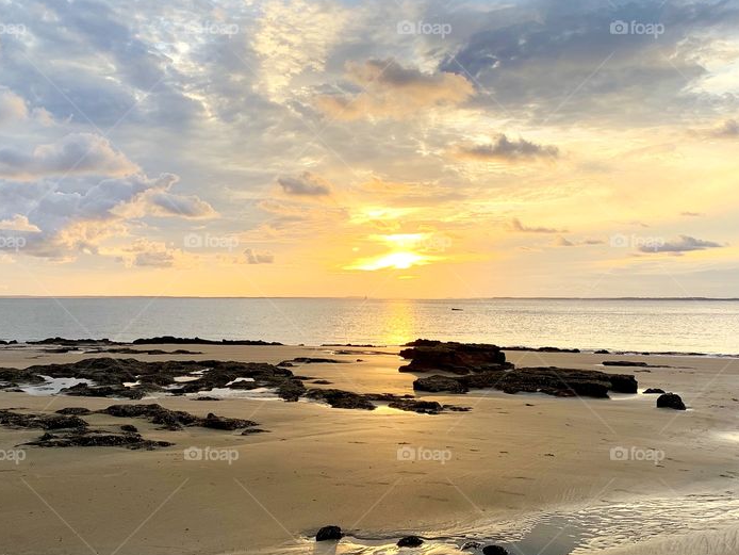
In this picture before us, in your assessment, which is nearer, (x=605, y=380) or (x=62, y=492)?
(x=62, y=492)

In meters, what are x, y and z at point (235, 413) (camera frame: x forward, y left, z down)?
(19.08, 4.19, 4.35)

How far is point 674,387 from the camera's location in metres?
29.4

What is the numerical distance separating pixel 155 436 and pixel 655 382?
2590cm

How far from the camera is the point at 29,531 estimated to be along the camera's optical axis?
349 inches

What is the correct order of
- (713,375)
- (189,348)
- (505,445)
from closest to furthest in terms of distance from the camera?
(505,445) → (713,375) → (189,348)

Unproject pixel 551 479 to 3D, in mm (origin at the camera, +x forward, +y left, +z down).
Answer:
(11839, -3686, 4126)

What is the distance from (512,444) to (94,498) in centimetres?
958

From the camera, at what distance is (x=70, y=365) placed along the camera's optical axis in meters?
32.8

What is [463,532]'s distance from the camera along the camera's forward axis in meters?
9.02

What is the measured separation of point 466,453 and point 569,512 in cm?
418

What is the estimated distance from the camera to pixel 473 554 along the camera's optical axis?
8.11 meters

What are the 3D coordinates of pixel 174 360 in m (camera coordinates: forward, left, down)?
(39.15, 12.46, 5.43)

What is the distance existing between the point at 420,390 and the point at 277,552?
18131mm

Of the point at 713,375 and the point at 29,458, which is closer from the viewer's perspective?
the point at 29,458

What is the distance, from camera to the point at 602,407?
71.5ft

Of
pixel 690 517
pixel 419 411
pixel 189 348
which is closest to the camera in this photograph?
pixel 690 517

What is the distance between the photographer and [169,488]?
35.9ft

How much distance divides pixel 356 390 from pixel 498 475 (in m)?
14.8

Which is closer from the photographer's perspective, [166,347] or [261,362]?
[261,362]

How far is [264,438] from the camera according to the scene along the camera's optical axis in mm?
15433

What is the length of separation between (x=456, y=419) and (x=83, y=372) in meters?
20.5

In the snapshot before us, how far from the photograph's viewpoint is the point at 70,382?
28.0 meters
